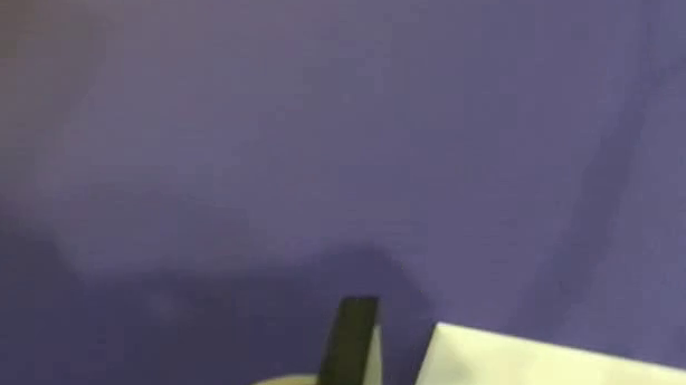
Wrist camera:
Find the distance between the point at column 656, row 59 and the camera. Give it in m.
Somewhere near 0.287 m.
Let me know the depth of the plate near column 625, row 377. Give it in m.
Somewhere near 0.230 m.
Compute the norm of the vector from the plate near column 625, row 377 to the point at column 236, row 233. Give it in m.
Somewhere around 0.170 m.
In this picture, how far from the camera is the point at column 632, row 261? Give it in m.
Its depth is about 0.253 m.
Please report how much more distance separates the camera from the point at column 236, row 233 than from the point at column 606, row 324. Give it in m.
Something like 0.093 m.
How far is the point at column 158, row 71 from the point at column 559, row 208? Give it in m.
It's about 0.229 m.
